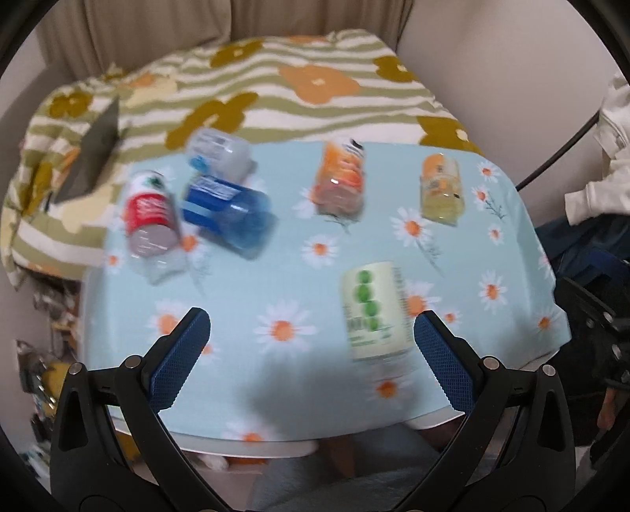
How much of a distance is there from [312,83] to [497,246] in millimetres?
759

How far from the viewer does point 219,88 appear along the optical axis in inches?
27.78

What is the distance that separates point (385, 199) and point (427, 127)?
372 millimetres

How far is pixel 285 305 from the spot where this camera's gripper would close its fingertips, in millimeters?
129

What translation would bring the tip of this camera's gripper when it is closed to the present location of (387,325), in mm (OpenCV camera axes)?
(61, 35, 55)

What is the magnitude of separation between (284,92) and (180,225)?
58.8cm

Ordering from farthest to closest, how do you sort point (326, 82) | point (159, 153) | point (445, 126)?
point (326, 82), point (159, 153), point (445, 126)

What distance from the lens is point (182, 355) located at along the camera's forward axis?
78 millimetres

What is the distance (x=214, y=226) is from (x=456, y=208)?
11.50 inches

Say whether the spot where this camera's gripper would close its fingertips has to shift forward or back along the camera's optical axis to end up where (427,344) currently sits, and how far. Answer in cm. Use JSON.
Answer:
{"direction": "back", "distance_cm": 3.6}

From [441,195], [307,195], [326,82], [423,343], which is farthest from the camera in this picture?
[326,82]

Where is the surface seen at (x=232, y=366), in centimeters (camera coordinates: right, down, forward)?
(-8.4, 13.0, 21.8)

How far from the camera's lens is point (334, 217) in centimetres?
30.0

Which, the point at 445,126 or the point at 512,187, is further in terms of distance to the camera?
the point at 445,126

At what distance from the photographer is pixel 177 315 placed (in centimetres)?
23.4

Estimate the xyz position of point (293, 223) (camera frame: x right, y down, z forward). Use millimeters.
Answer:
(-24, -21, 293)

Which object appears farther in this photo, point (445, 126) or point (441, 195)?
point (445, 126)

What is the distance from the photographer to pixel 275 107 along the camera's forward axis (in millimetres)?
616

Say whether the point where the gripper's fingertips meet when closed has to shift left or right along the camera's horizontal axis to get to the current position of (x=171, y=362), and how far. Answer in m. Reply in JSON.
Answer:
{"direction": "left", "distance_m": 0.052}

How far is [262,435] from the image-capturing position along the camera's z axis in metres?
0.19

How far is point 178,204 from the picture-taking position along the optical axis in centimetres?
29.2

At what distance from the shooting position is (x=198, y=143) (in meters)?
0.27

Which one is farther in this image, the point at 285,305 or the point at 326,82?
the point at 326,82

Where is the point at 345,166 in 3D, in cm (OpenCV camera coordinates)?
(3.5, -8.3, 26.2)

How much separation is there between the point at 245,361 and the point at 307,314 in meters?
0.08

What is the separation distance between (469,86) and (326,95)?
0.60m

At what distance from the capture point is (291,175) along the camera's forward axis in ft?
1.06
